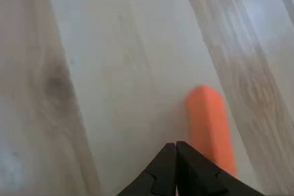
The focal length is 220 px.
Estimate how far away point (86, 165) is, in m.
0.105
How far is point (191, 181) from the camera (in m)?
0.075
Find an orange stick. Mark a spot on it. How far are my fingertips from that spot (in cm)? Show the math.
Where the fingertips would meet: at (177, 152), depth ≈ 11.0 cm
Orange stick: at (211, 128), depth ≈ 11.6 cm
Ahead = object depth - fingertip depth = 11.6 - 11.0 = 0.6 cm
Right of the fingertips ≈ 1.9 cm
Down from the fingertips ≈ -1.2 cm
Distance = √(ahead² + right² + down²) = √(0.6² + 1.9² + (-1.2)²) = 2.3 cm
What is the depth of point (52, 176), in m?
0.099
